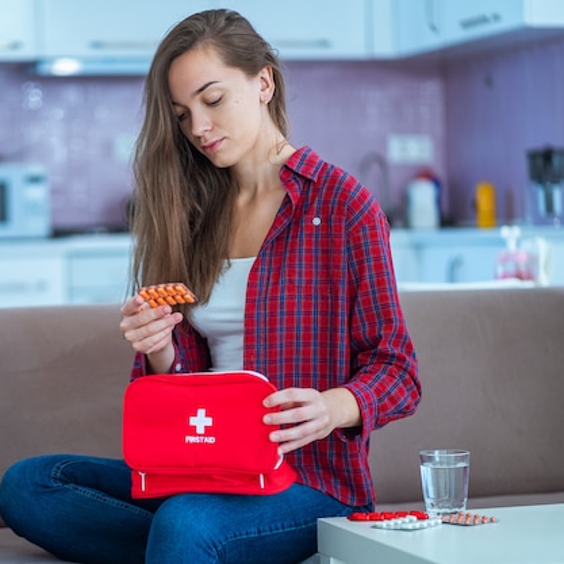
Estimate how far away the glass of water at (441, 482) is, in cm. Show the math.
Edge pixels: (444, 449), (444, 513)
Actual size ≈ 8.9 cm
Apparent size = 513 - 449 = 64 px
Focal length ≈ 1380 px
Depth = focal length · actual size / apparent size = 1380 · 8.9 / 64 = 191.9 cm
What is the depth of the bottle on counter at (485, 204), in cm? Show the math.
Edge pixels: (484, 181), (486, 227)
Actual size ≈ 19.9 cm
Apparent size = √((486 - 484)² + (227 - 181)²) = 46 px
Depth = focal length · actual size / apparent size = 1380 · 19.9 / 46 = 597.0 cm
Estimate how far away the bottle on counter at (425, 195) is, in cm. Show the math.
Edge pixels: (423, 168), (423, 229)
Actual size ≈ 26.6 cm
Apparent size = 229 - 168 = 61 px
Depth = focal length · actual size / apparent size = 1380 · 26.6 / 61 = 601.8 cm
